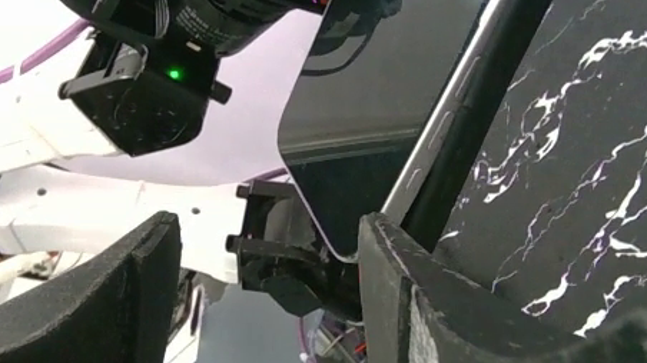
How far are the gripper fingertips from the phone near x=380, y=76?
0.051 m.
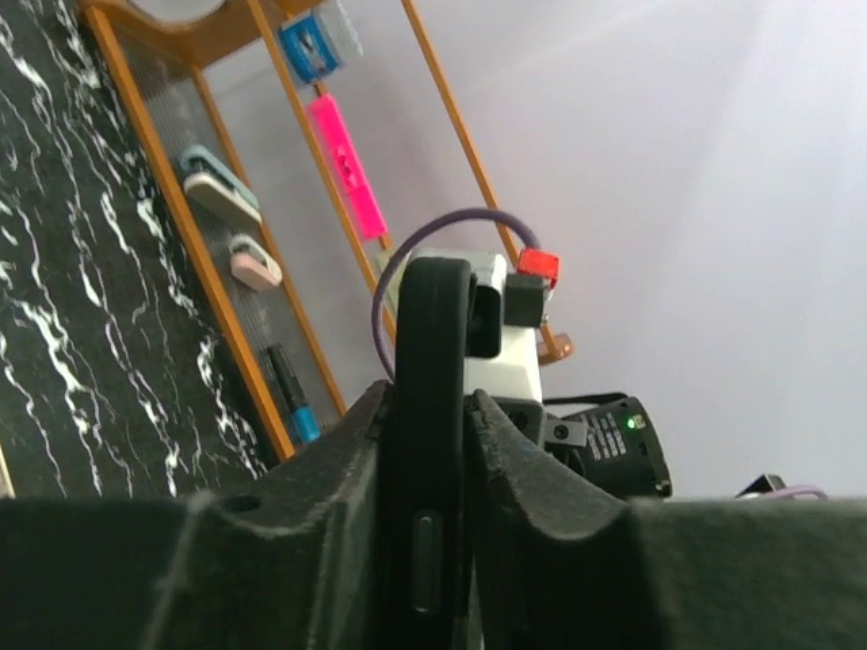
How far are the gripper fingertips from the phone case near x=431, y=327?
0.047 m.
